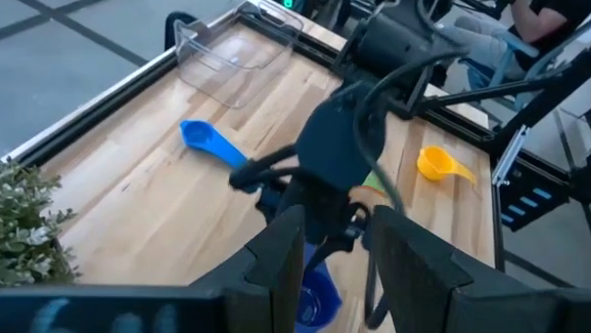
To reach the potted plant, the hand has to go left.
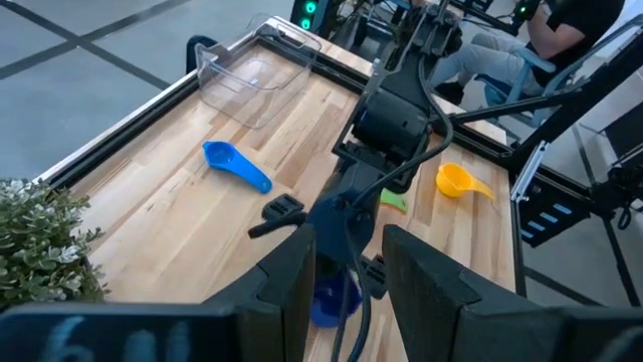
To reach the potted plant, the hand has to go left.
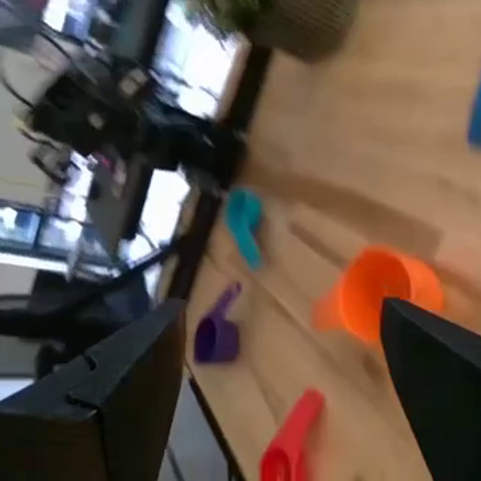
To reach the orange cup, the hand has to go right.
